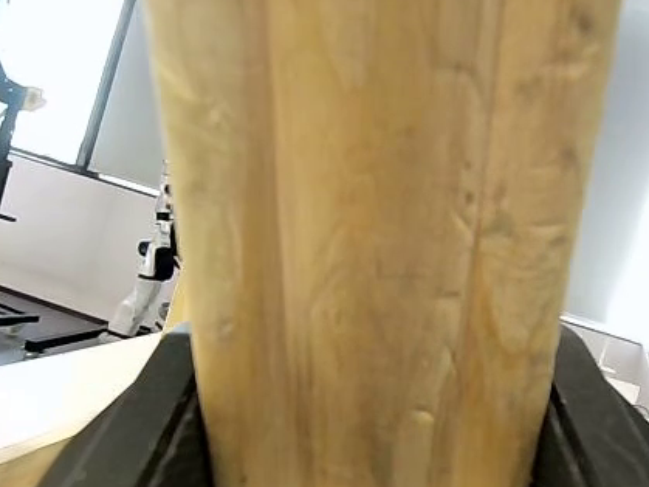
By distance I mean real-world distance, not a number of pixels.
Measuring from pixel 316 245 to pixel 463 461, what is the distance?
0.04 meters

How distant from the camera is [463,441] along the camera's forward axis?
0.06 meters

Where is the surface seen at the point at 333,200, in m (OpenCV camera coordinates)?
(0.001, -0.005, 0.055)

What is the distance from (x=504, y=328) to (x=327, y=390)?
2.4 centimetres

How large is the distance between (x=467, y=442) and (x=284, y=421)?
24mm

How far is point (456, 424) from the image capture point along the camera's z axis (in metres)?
0.06

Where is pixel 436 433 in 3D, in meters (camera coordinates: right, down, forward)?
(0.014, 0.025, 0.058)

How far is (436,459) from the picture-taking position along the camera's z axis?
0.195 ft

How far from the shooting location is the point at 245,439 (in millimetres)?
64

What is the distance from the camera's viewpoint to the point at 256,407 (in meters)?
0.06

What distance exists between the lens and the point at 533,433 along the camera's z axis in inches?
2.28

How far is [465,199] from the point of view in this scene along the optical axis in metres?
0.05

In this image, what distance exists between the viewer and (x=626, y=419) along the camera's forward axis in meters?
0.06

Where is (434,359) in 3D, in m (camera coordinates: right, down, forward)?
(0.014, 0.014, 0.056)

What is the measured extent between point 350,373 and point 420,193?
24mm

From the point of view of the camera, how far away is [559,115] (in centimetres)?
5.0
